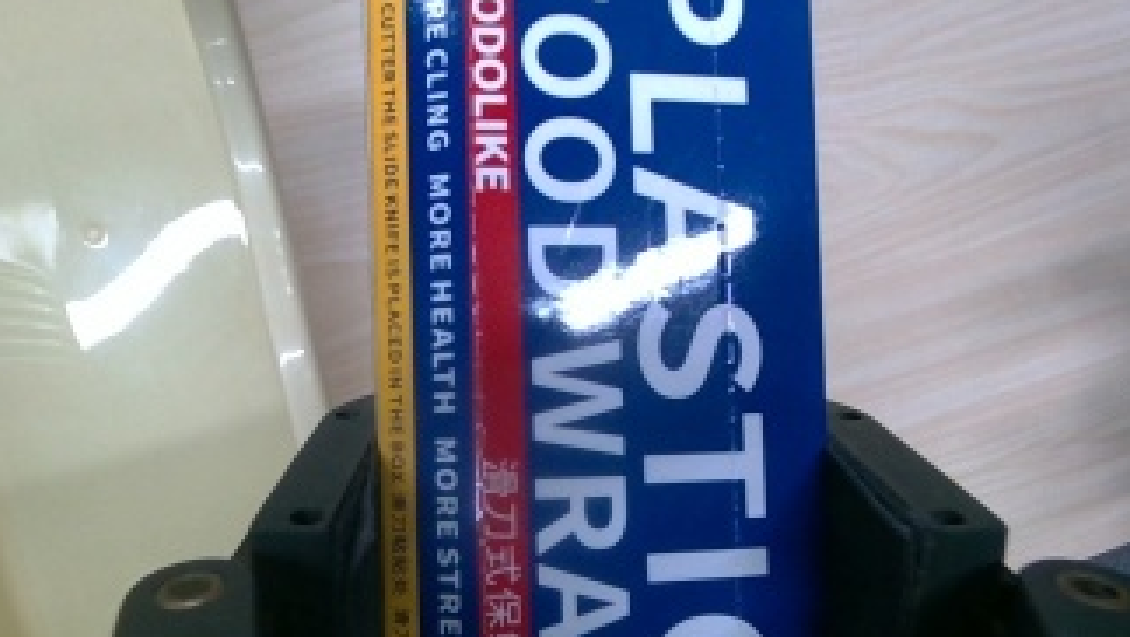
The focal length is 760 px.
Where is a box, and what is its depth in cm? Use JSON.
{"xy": [592, 194], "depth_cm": 8.8}
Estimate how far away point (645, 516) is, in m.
0.086
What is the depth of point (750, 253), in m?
0.090
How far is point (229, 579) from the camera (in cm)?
6.9
